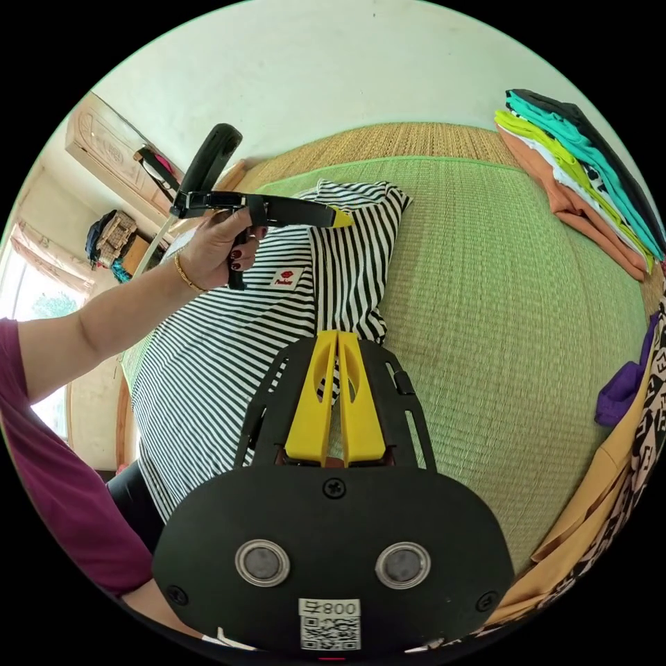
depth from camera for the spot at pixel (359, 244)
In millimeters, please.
Maybe 243 millimetres.
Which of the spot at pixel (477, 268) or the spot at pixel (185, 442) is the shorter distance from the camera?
The spot at pixel (477, 268) is closer to the camera.
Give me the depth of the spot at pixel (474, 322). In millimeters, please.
It's about 166 millimetres away.
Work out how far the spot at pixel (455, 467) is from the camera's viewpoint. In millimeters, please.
130 millimetres from the camera.
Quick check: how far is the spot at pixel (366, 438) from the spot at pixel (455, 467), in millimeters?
It's about 145 millimetres.
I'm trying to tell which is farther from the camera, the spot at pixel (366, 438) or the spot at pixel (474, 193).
My answer is the spot at pixel (474, 193).
